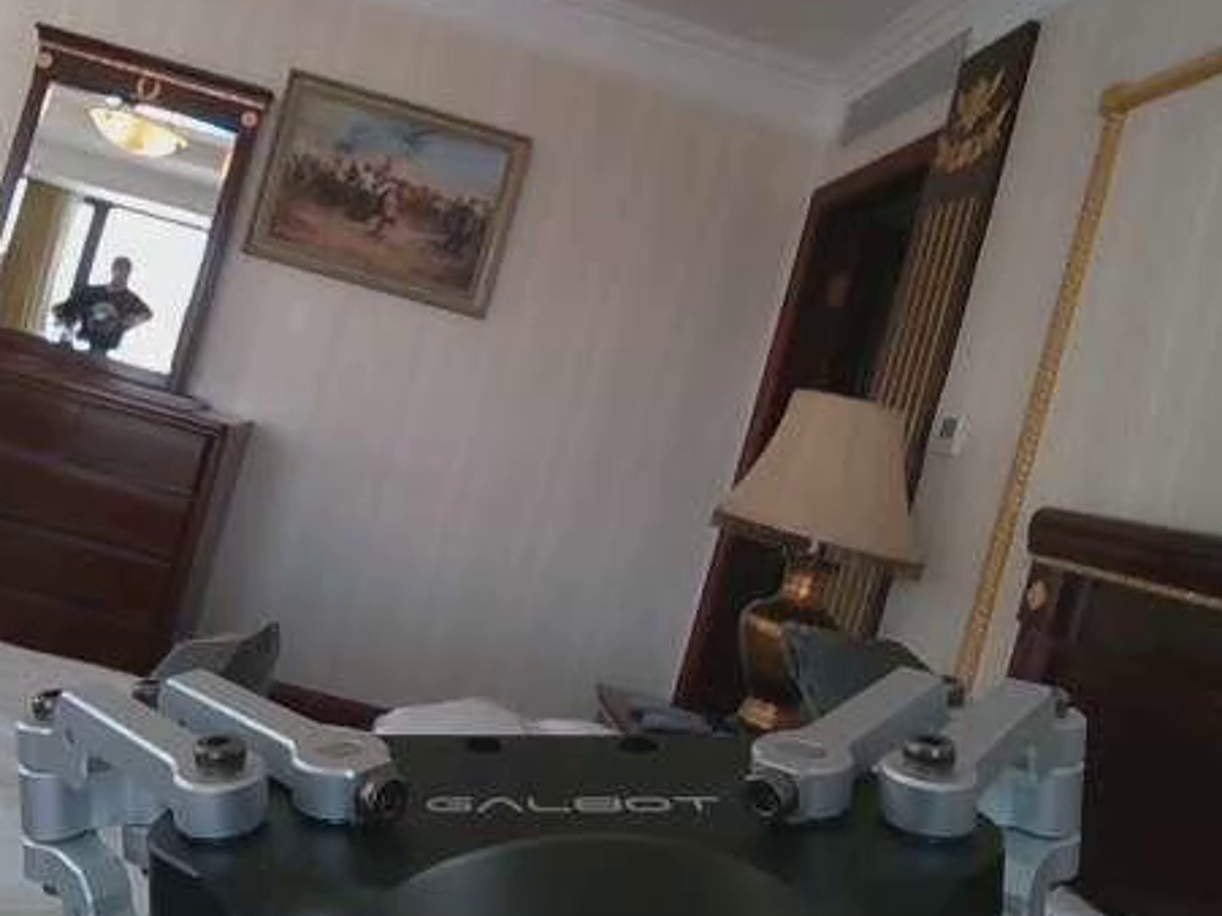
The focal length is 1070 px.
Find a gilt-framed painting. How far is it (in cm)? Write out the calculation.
Pixel: (391, 196)
Opposite edges: (269, 160), (506, 227)
Span in pixels = √((506 − 269)² + (227 − 160)²) = 246 px
Real span ≈ 79.5 cm
Depth = focal length × real span / span in pixels = 1070 × 79.5 / 246 = 345.8 cm
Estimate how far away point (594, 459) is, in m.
3.518
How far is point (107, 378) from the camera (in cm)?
331.5
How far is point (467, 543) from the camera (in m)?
3.485
